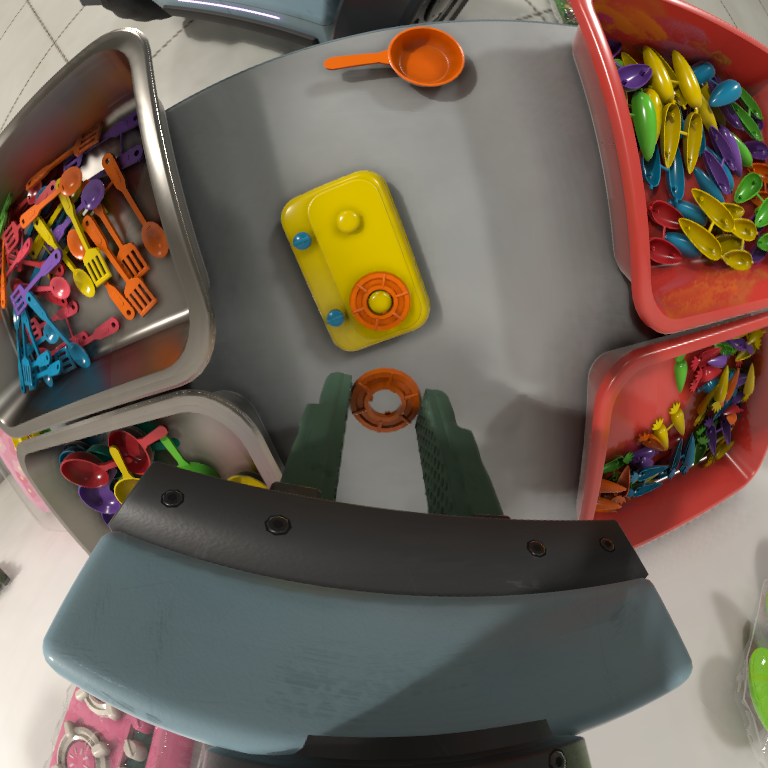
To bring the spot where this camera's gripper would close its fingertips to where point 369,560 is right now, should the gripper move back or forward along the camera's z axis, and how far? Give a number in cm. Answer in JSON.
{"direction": "back", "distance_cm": 10.0}

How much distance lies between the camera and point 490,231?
0.574 feet

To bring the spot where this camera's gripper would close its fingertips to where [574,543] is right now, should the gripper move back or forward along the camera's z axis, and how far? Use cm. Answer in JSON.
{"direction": "back", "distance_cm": 9.0}

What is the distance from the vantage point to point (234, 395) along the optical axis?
20.8 cm

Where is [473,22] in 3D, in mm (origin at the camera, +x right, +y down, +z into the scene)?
(51, -205, 115)

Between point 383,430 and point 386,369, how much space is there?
2.9cm

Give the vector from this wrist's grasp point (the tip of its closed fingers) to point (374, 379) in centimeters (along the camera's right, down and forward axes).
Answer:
(-0.4, -0.9, -0.7)

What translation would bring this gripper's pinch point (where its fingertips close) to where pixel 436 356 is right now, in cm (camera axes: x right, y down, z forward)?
(3.1, -2.4, 5.6)

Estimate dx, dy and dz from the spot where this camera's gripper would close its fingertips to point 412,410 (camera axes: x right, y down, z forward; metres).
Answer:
(0.012, 0.004, -0.001)

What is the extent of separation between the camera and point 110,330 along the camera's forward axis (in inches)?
7.35

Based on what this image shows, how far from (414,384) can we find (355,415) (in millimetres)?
29

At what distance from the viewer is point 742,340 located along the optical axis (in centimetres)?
18.7

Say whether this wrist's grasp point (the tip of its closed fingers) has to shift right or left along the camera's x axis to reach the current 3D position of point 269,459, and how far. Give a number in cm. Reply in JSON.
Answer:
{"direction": "left", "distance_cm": 6.1}

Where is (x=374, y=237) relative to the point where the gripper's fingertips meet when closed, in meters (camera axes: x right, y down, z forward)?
(-0.005, -0.080, 0.009)

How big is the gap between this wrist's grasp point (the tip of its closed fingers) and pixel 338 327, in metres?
0.055

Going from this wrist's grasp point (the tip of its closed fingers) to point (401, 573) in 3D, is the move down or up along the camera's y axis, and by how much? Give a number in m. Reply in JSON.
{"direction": "down", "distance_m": 0.024}

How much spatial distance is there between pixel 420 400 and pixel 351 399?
1.17 inches

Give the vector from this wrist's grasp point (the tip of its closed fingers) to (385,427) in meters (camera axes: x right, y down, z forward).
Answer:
(0.000, 0.012, 0.003)

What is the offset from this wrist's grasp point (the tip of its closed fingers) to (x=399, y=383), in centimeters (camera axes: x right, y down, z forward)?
(0.6, -0.8, -0.6)

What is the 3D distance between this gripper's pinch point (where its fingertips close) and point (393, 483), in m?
0.122
